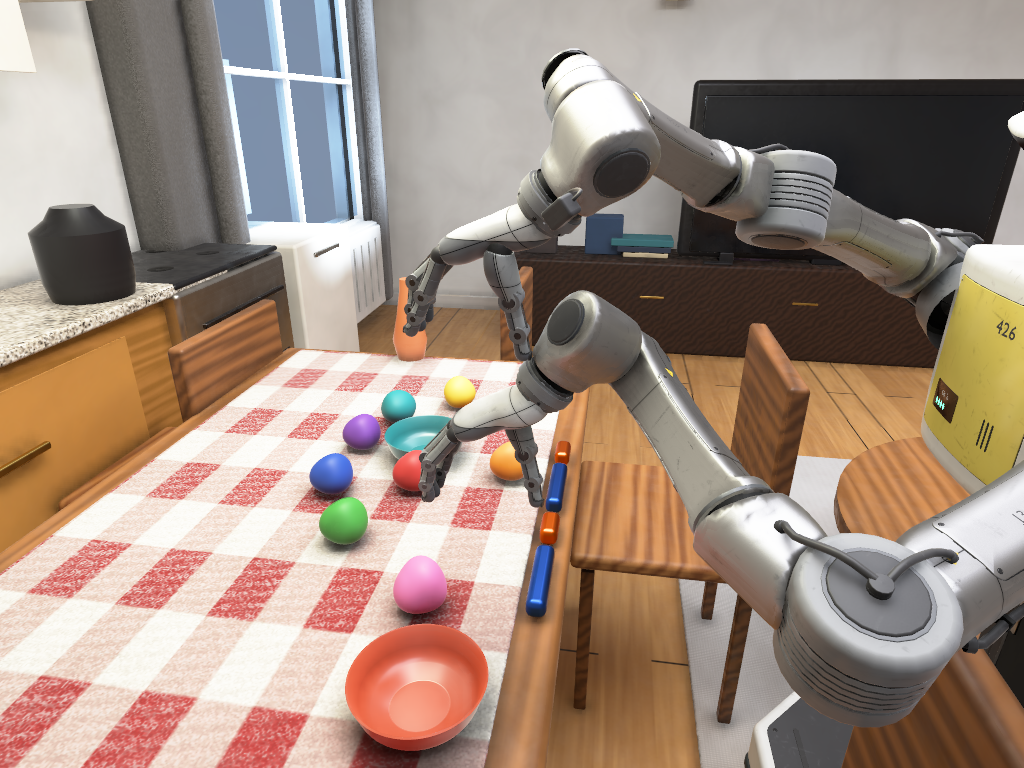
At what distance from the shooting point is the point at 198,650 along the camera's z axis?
30.51 inches

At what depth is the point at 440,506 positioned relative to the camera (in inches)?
41.65

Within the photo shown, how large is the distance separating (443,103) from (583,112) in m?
4.116

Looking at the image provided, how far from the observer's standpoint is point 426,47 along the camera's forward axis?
4.150 meters

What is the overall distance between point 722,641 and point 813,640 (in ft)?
4.887

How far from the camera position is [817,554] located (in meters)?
0.443

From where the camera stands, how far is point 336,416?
136.7cm

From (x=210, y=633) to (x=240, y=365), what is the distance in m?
0.872

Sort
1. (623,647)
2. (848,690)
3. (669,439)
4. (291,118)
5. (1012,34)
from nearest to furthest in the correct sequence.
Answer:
(848,690), (669,439), (623,647), (291,118), (1012,34)

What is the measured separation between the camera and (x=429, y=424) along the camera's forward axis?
4.128 ft

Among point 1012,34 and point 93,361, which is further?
point 1012,34

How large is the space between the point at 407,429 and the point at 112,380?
992 mm

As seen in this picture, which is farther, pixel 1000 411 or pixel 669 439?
pixel 1000 411

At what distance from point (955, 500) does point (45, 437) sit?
7.322 feet

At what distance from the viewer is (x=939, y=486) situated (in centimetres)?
167.5

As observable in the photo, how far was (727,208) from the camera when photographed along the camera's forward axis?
0.725 metres

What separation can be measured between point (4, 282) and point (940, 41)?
4.673 metres

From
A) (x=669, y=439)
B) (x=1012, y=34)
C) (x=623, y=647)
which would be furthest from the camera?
(x=1012, y=34)

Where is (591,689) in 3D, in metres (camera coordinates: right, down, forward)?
(0.202, 0.775, 1.627)

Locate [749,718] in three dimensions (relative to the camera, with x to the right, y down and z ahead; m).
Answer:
(0.566, 0.798, 1.530)

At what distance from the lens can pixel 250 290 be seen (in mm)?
2263

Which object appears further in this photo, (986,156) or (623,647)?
(986,156)

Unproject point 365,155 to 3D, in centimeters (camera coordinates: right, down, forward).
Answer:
(-91.8, -143.1, 401.8)
